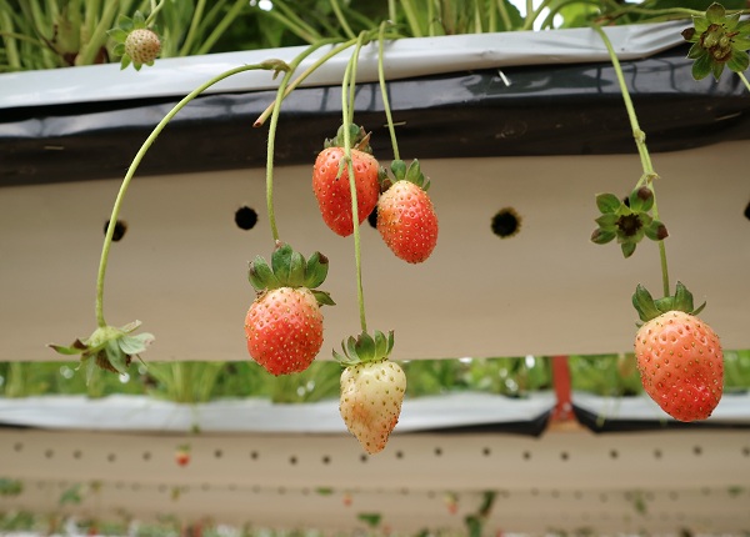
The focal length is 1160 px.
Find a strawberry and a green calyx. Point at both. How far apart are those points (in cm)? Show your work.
Strawberry: at (678, 356), depth ~ 36.3 cm
Green calyx: at (108, 349), depth ~ 37.9 cm
Offset in the image plane ~ 18.2 cm
Depth offset = 37.9 - 36.3 = 1.6 cm
Straight-line distance = sqrt(offset in the image plane**2 + depth offset**2) = sqrt(18.2**2 + 1.6**2) = 18.3 cm
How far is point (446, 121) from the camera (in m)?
0.52
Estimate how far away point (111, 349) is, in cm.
37.9
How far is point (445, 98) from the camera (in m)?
0.52
